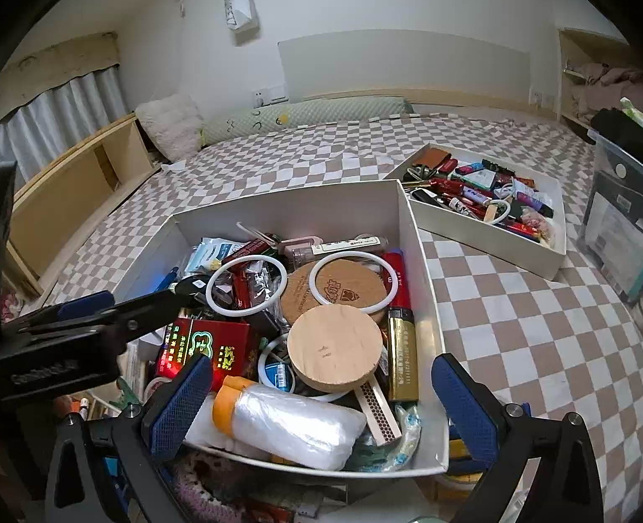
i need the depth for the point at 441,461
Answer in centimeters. around 7.5 cm
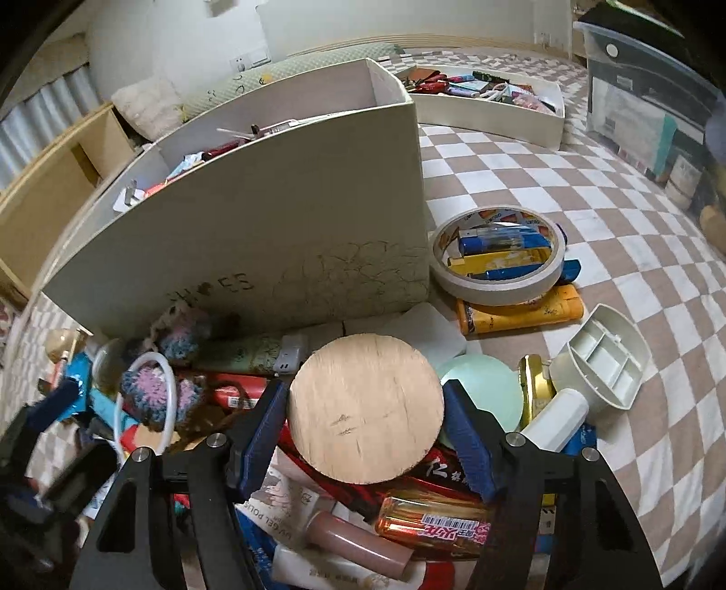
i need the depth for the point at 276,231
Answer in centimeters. around 10.9 cm
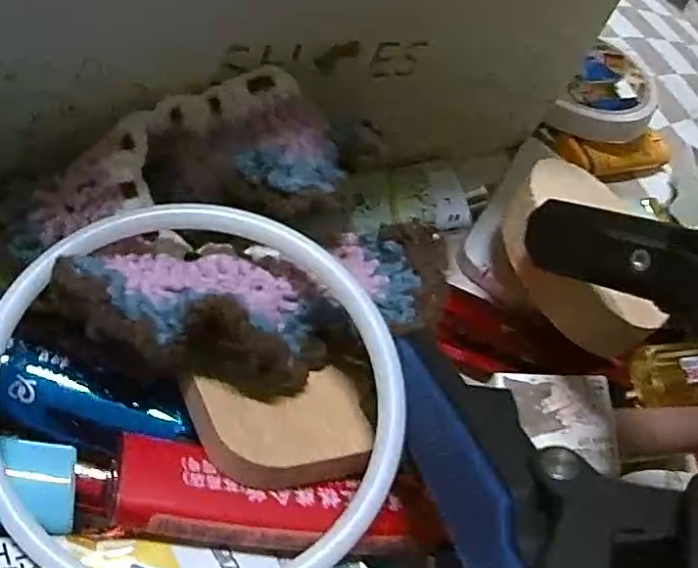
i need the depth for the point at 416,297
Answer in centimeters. around 13.6 cm
